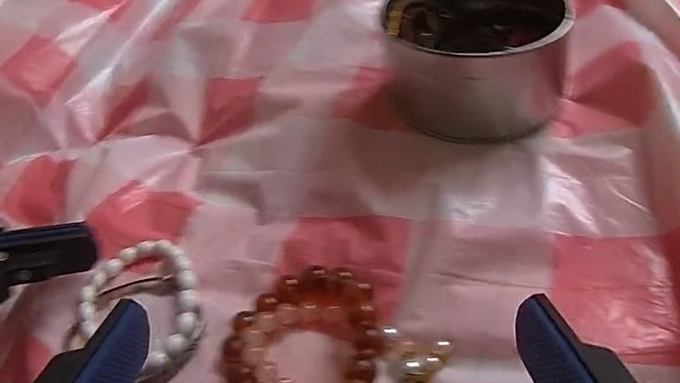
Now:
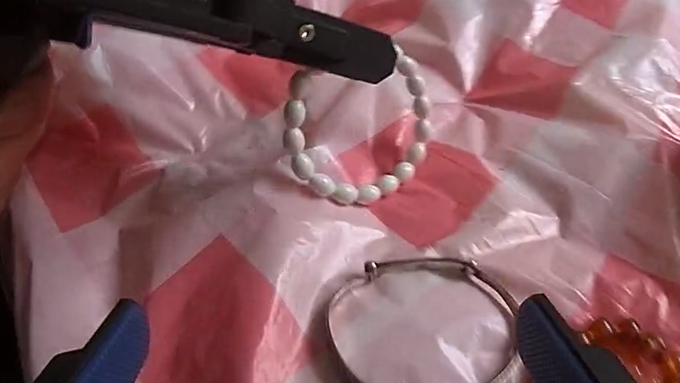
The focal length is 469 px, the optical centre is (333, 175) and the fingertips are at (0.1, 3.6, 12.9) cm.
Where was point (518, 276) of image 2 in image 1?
[215, 272]
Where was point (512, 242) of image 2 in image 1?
[213, 247]
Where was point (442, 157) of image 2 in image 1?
[156, 203]
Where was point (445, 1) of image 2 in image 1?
[164, 73]
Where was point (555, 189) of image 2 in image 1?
[249, 188]
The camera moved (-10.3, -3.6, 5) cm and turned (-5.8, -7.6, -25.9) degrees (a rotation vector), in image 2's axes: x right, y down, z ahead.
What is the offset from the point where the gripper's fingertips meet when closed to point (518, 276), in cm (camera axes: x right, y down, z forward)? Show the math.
Match in image 1: (215, 272)
Lens distortion: too large to triangulate
Depth ~ 15.9 cm
Right of the camera ~ 6.8 cm
Down from the camera ~ 3.7 cm
Offset = (right, down, depth) - fingertips = (6.8, 3.7, 15.9) - (0.1, 3.6, 12.9) = (6.7, 0.1, 3.0) cm
Between the fingers? no
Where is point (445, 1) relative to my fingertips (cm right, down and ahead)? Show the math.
Match in image 1: (164, 73)
Lens distortion: too large to triangulate
Depth ~ 28.0 cm
Right of the camera ~ 7.2 cm
Down from the camera ~ -11.2 cm
Offset = (right, down, depth) - fingertips = (7.2, -11.2, 28.0) - (0.1, 3.6, 12.9) = (7.1, -14.8, 15.1) cm
Between the fingers? no
